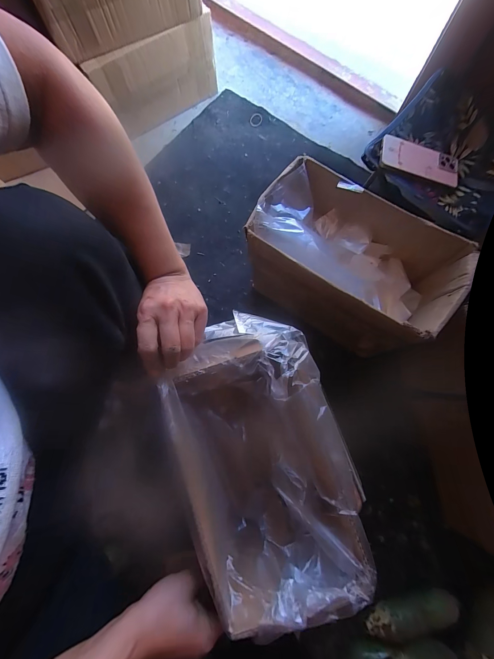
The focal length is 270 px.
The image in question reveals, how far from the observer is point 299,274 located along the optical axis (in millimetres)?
459

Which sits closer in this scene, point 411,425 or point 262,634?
point 262,634

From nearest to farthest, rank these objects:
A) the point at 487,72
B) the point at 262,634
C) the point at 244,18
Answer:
the point at 262,634 < the point at 487,72 < the point at 244,18

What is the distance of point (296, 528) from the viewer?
1.098 ft

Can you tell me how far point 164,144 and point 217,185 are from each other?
229 millimetres

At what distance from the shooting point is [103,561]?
1.083 feet

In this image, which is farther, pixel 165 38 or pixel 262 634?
pixel 165 38

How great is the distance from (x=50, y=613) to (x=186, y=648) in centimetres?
14.7

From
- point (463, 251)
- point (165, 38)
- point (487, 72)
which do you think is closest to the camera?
point (463, 251)

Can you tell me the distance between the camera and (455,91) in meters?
0.547

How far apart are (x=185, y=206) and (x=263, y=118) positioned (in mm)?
354

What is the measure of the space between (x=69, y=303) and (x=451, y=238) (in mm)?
539

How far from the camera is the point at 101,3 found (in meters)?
0.522

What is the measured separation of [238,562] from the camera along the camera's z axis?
11.61 inches

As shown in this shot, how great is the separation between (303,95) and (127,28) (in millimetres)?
469

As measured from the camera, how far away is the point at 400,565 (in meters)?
0.557

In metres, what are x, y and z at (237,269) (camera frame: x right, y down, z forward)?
(-0.026, -0.157, 0.708)

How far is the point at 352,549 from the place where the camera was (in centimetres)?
25.8

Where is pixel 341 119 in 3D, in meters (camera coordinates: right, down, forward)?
(0.274, -0.605, 0.784)

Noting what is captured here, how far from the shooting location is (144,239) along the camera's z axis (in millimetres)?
312

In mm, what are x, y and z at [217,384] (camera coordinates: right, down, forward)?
(-34, 64, 313)

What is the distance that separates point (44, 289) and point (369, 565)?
0.376m
